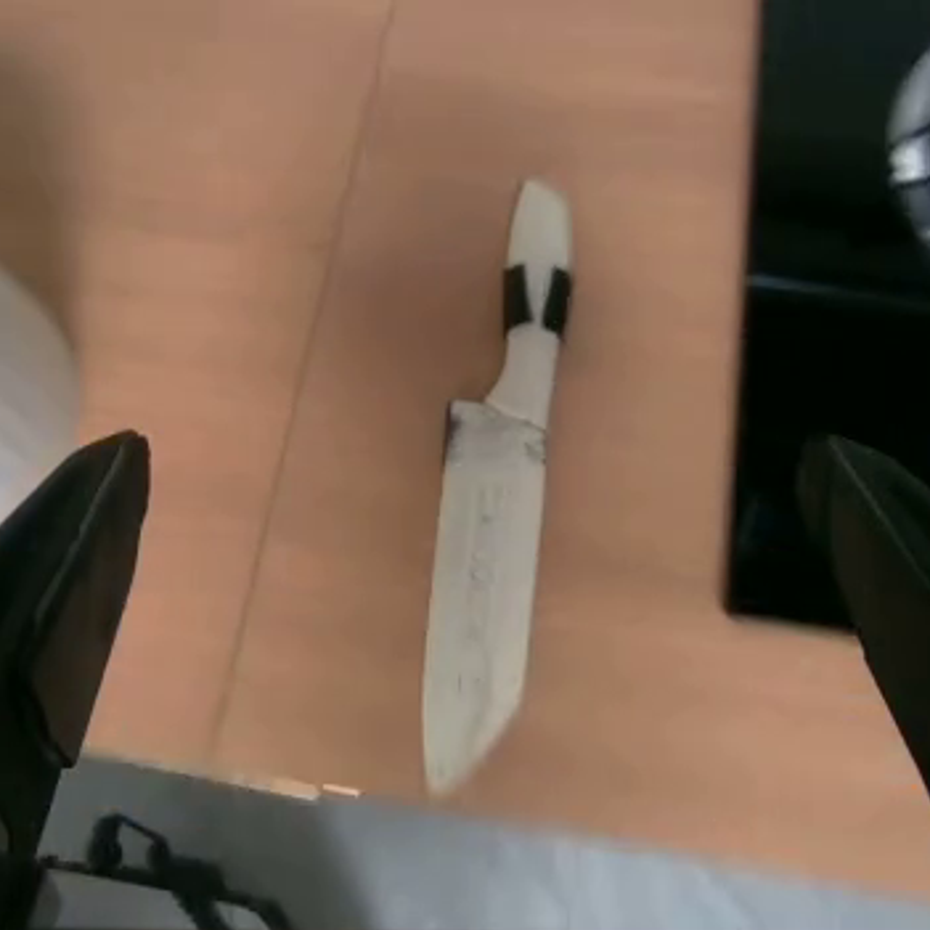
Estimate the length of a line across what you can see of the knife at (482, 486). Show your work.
Physical size ≈ 4.3 cm
Edge pixels: (443, 482), (543, 494)
Size in pixels = sqrt((543 - 443)^2 + (494 - 482)^2) = 101 px
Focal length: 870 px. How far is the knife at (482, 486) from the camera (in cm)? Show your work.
Depth = focal length * physical size / size in pixels = 870 * 4.3 / 101 = 37.0 cm
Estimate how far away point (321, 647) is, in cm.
35.8
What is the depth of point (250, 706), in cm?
35.1
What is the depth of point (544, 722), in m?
0.35
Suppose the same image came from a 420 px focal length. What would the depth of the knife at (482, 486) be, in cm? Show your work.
Depth = focal length * physical size / size in pixels = 420 * 4.3 / 101 = 17.9 cm
